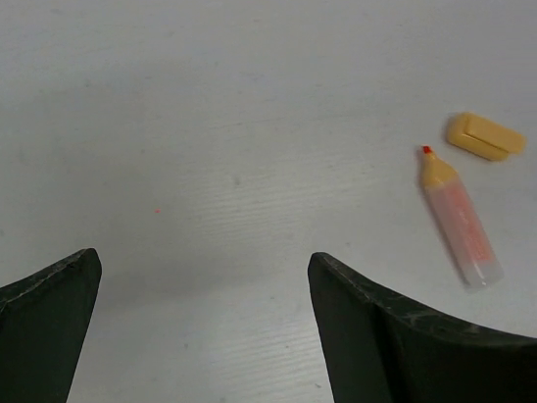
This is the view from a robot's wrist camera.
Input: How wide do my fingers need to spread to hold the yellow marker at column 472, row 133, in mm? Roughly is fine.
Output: 24
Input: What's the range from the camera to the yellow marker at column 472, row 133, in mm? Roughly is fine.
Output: 260
